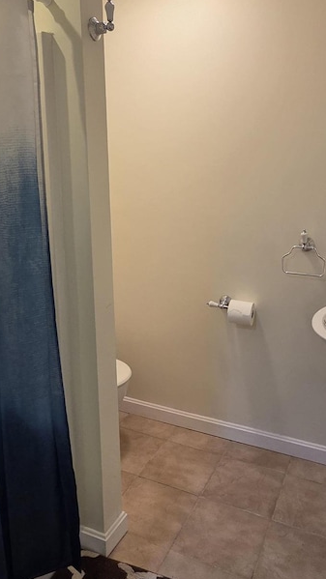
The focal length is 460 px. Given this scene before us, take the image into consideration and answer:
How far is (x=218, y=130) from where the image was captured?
6.95 feet

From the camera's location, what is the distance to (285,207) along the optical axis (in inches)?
81.7

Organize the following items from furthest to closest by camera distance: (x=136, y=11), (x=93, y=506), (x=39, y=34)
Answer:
(x=136, y=11) > (x=93, y=506) > (x=39, y=34)

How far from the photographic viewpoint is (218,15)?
198cm

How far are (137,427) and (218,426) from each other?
0.45 meters

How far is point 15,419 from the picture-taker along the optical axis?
140cm

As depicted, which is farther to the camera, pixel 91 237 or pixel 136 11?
pixel 136 11

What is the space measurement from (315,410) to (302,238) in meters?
0.82

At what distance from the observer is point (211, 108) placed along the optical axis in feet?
6.90

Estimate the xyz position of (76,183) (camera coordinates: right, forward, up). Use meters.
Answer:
(-0.28, 1.47, 0.35)

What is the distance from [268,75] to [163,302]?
1.24m

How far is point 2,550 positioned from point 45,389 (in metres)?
0.42

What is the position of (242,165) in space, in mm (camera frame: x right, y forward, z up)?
(370, 2114, 585)

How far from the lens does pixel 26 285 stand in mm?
1335

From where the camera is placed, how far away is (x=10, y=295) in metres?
1.32

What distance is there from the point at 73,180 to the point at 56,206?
0.10 m

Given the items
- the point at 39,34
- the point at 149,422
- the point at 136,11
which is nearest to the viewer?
the point at 39,34

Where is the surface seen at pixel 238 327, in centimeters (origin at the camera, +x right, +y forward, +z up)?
(37, 233, -18)

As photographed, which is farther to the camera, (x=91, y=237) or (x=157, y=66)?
(x=157, y=66)

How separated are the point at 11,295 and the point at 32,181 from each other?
0.33 m

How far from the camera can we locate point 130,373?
2.34m

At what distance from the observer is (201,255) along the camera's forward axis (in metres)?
2.33

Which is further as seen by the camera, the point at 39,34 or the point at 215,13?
the point at 215,13
